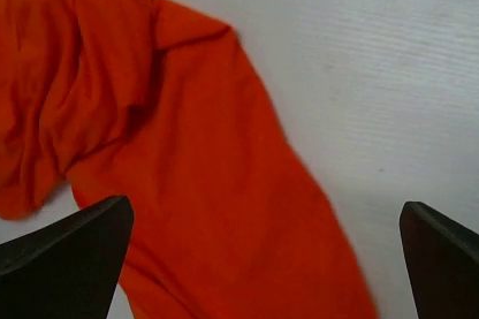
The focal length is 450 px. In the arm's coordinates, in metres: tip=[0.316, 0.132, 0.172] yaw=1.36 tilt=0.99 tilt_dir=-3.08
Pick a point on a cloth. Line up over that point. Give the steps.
Cloth: pixel (111, 89)
Where the gripper would land: (367, 199)
Gap right in the image ~ -0.191 m
Gap up in the image ~ 0.082 m
Image right, in the arm's axes = (cos(yaw), sin(yaw)) = (cos(1.36), sin(1.36)) = (0.209, 0.978)
Image up, in the arm's axes = (-sin(yaw), cos(yaw)) = (-0.978, 0.209)
Move = gap right * image right + gap up * image up = -0.191 * (0.209, 0.978) + 0.082 * (-0.978, 0.209) = (-0.120, -0.170) m
Goal = tip + move = (0.316, 0.132) + (-0.120, -0.170) = (0.196, -0.038) m
Length of the move = sqrt((-0.120)**2 + (-0.170)**2) = 0.208 m
Lined up to begin with (within 0.02 m)? 0.208 >= 0.02, so no
